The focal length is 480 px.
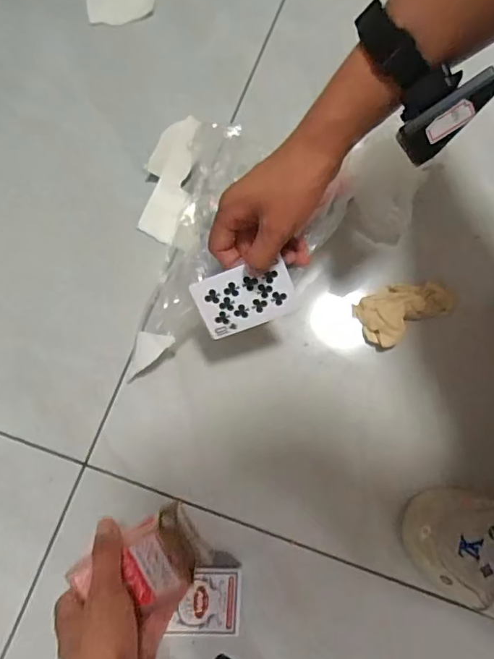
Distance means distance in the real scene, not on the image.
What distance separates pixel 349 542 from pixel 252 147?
428 mm

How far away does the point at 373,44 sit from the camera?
308 mm

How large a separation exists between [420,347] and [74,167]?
1.466ft

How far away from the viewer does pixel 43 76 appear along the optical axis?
59.2 cm

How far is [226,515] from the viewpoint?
0.49 m

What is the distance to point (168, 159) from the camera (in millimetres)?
541

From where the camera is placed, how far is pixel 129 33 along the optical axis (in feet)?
1.95

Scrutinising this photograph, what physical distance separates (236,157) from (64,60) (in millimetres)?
253

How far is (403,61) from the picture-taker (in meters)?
0.30

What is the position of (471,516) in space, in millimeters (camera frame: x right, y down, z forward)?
(212, 175, 427)

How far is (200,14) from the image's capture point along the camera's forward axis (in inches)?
23.25

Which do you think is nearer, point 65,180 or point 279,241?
point 279,241

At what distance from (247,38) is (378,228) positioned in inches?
11.70

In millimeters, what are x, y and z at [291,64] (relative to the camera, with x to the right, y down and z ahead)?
(59, -325, 579)

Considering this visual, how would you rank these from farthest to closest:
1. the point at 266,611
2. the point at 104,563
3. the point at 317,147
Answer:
the point at 266,611, the point at 104,563, the point at 317,147

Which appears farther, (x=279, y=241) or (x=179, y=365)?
(x=179, y=365)

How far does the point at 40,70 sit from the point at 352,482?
0.59m

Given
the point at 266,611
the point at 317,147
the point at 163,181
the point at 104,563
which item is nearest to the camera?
the point at 317,147

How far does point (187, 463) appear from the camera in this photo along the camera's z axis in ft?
1.68

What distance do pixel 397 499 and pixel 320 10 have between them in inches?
23.08

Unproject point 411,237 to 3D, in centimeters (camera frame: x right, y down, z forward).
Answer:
(18.7, -10.2, 51.7)

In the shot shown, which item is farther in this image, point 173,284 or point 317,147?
point 173,284

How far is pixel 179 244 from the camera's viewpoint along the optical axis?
0.54 m
